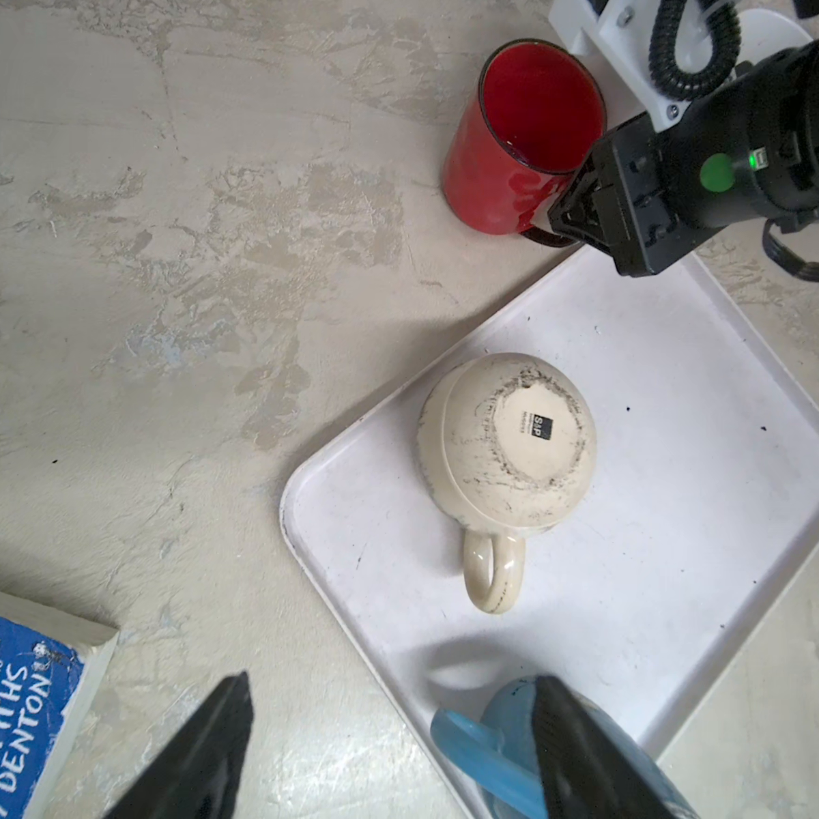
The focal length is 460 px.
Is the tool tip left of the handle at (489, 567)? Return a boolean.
true
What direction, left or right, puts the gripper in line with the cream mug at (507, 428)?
Right!
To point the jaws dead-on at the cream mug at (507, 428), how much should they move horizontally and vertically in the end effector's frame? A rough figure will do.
It's 6 cm right and 3 cm down.
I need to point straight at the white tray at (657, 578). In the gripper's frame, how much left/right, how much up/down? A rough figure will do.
You'd move 19 cm right and 16 cm down.
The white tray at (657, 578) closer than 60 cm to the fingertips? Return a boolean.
true
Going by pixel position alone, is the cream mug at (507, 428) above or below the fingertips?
The cream mug at (507, 428) appears above the fingertips in the photo.
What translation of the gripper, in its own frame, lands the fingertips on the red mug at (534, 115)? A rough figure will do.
Go 11 cm right, 11 cm up and 33 cm forward.
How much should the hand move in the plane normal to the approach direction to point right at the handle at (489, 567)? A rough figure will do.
The alignment correction needed for the handle at (489, 567) in gripper coordinates is 6 cm right and 11 cm down.
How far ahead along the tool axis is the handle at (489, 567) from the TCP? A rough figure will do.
13 cm more.
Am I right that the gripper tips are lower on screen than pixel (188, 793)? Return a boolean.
False.
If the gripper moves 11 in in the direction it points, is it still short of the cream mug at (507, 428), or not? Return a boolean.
false
